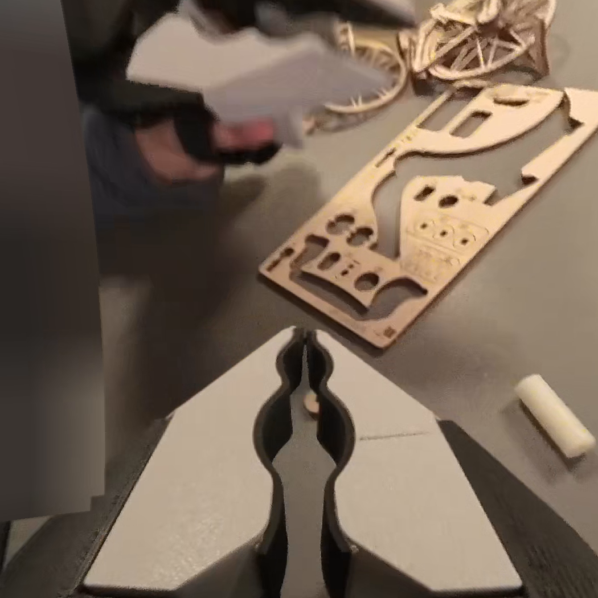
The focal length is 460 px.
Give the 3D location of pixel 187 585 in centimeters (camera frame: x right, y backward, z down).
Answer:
(-1.6, -5.9, 4.1)

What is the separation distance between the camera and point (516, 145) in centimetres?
23.7

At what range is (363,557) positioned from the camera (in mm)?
63

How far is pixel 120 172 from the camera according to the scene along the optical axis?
27.9 centimetres

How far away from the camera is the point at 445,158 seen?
0.822 feet

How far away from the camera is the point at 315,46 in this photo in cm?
15.8

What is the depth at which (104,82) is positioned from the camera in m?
0.20

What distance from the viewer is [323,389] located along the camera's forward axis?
10.3cm

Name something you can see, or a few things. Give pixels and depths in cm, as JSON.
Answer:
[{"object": "white stick", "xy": [556, 416], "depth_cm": 13.7}]

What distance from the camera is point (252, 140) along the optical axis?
207 millimetres

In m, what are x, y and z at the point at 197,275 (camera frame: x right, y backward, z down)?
(-0.057, -0.265, -0.010)
